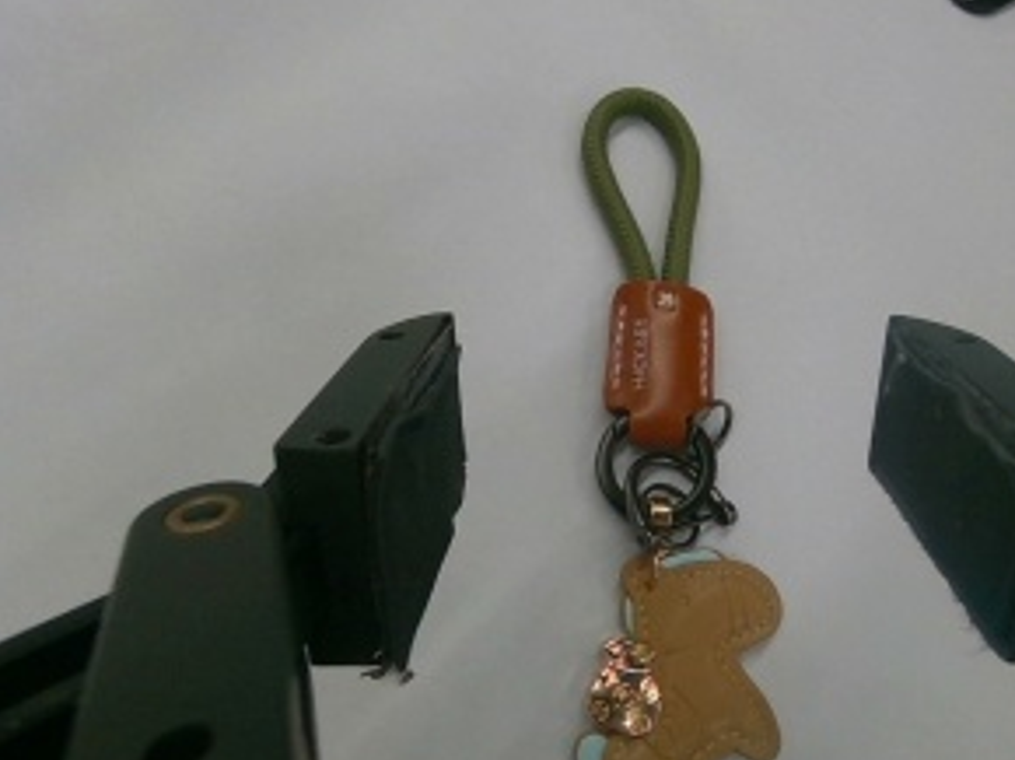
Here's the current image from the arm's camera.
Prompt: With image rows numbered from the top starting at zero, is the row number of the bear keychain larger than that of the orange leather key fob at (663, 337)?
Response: yes

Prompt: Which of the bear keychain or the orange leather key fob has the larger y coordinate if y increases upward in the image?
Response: the orange leather key fob

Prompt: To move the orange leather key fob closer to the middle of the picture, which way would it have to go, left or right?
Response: left

